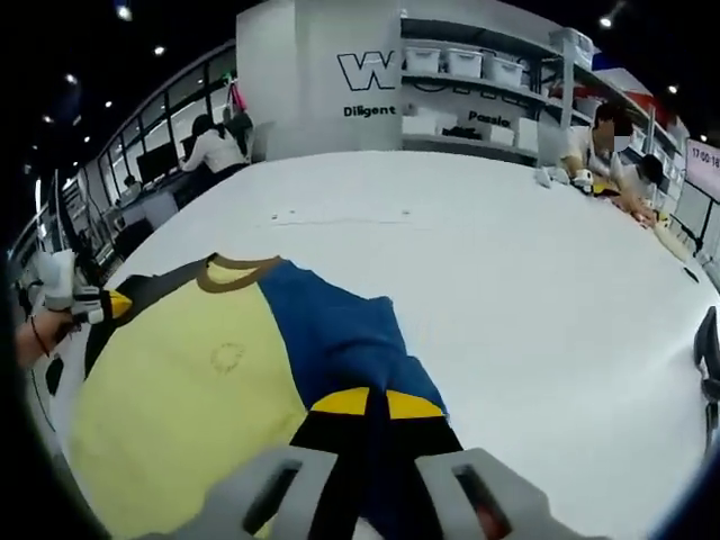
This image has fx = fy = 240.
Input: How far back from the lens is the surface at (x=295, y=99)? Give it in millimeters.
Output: ~1694 mm
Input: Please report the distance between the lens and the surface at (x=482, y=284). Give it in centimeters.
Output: ~23.9 cm
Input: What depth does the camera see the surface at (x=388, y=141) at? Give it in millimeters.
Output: ~2167 mm
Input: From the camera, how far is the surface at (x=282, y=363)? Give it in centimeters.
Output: ~17.4 cm
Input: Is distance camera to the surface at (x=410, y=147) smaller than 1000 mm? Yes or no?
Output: No
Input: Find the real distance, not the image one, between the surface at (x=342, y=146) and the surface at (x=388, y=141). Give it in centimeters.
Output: ~156.1 cm
